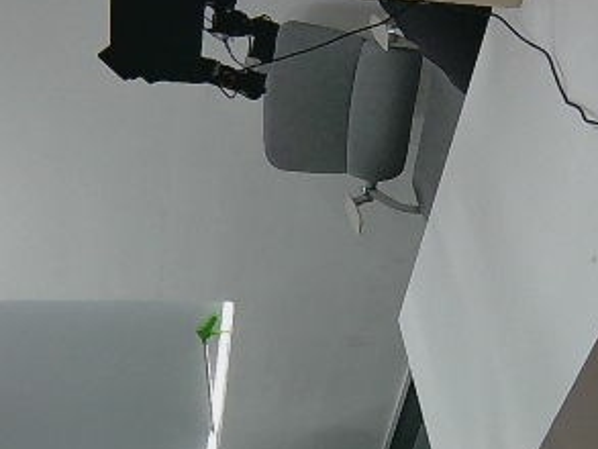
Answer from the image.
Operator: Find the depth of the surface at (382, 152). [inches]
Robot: 106 in
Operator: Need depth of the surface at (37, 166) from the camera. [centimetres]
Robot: 293 cm
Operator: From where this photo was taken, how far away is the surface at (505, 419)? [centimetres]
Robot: 130 cm
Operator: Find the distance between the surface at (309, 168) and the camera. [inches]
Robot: 108 in
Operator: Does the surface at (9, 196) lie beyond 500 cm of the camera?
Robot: No
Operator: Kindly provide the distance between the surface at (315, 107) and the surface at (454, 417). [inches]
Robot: 53 in
